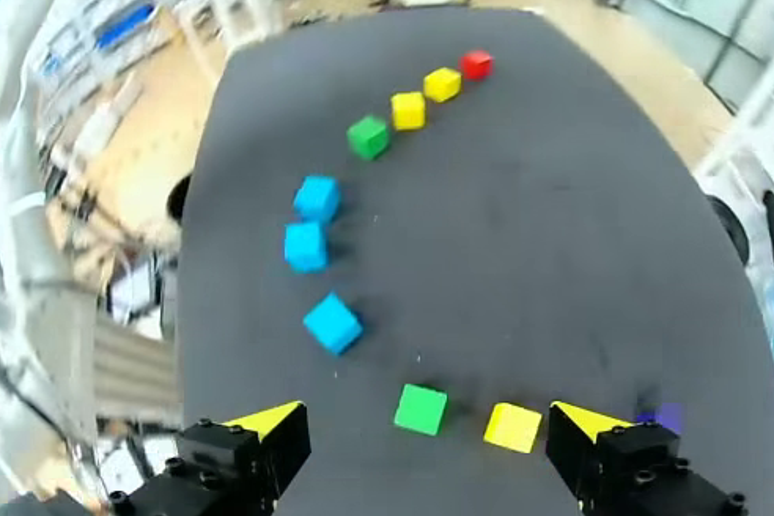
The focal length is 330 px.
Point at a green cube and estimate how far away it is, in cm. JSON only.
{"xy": [420, 411], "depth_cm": 21.5}
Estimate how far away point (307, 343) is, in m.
0.258
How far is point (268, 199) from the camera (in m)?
0.310
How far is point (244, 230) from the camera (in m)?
0.295
